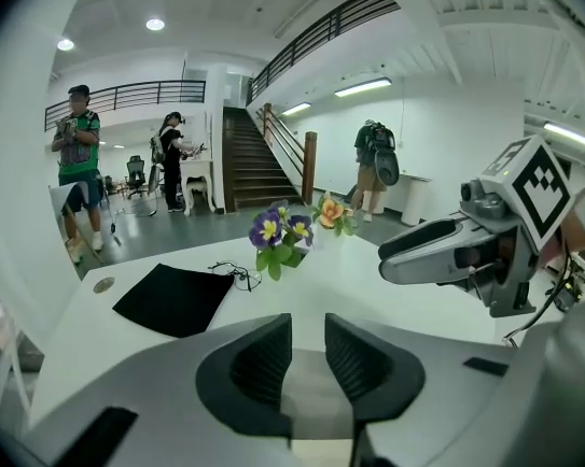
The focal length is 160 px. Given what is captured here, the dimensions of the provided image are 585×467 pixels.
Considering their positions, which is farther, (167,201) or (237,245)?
(167,201)

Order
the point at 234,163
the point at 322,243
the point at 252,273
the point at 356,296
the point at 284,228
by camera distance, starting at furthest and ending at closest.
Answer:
the point at 234,163
the point at 322,243
the point at 252,273
the point at 356,296
the point at 284,228

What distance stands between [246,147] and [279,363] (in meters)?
4.046

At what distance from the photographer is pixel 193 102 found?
3.927 metres

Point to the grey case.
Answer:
[306, 388]

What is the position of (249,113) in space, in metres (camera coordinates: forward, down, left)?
(4.623, -3.948, 1.479)

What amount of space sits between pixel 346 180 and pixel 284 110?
293.7 cm

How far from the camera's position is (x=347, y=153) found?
3226 mm

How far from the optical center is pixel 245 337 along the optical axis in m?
0.072

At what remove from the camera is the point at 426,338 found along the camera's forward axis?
0.182 ft

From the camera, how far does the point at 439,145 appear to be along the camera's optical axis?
5.714 feet

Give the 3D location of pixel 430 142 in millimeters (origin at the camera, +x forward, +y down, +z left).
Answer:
(1837, -1445, -2119)

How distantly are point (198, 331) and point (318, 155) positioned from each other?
4408 mm

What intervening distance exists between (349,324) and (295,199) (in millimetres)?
2988

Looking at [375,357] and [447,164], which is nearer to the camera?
[375,357]

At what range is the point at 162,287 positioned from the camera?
0.865 feet

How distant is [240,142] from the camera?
3.470 meters

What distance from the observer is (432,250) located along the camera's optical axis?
105 mm
